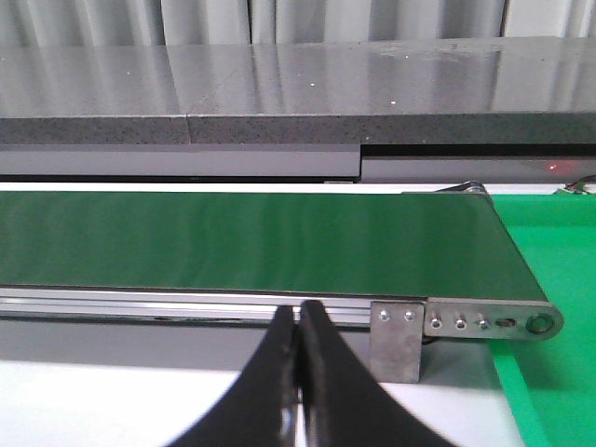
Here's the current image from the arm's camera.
Prompt: Pick the farther one: the spot at pixel (421, 244) or the spot at pixel (446, 100). Answer in a sentence.
Response: The spot at pixel (446, 100) is more distant.

Prompt: Pick the farther one: the spot at pixel (581, 119) or the spot at pixel (466, 214). Answer in a sentence.
Response: The spot at pixel (581, 119) is more distant.

Prompt: Pick the farther one: the spot at pixel (235, 273) or the spot at pixel (231, 32). Answer in a sentence.
Response: The spot at pixel (231, 32) is more distant.

Prompt: please estimate depth for the spot at pixel (22, 160)
Answer in a sentence.
Response: I'd say 65.3 centimetres.

Prompt: In the actual world, the spot at pixel (235, 273) is how far from the spot at pixel (22, 160)? Tell me briefly.
Response: Best guess: 48.8 centimetres.

Prompt: distance from the spot at pixel (466, 214) to the spot at pixel (446, 100)? Tell me briefly.
Response: Just about 27.9 centimetres.

Prompt: Between the spot at pixel (581, 119) and the spot at pixel (231, 32), what's the distance? Tell me briefly.
Response: Roughly 88.4 centimetres.

